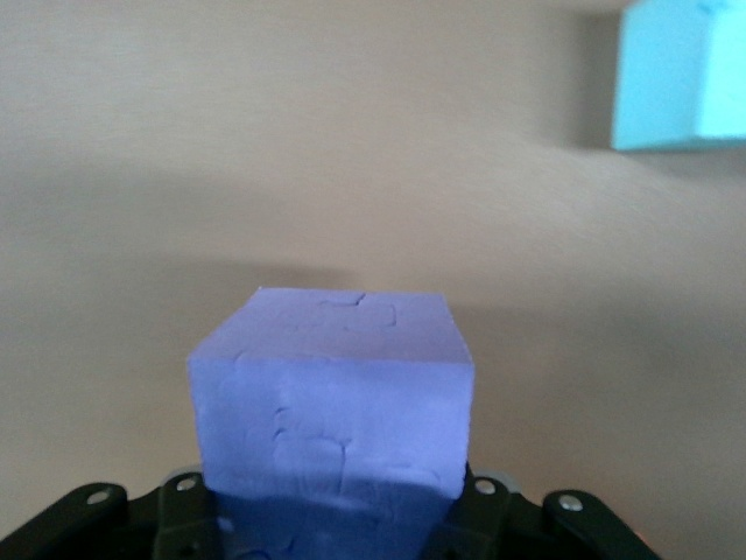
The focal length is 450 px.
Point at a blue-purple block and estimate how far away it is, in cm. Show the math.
Position in the image: (332, 396)
Edge pixels: (196, 422), (467, 422)
Size in pixels = 467 - 196 = 271 px
Physical size ≈ 6.6 cm
Distance = focal length * physical size / size in pixels = 450 * 6.6 / 271 = 11.0 cm
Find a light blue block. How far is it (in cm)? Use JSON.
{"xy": [682, 47], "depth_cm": 16.5}
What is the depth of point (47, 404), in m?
0.24
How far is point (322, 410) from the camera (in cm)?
10.9
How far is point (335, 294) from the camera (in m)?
0.16
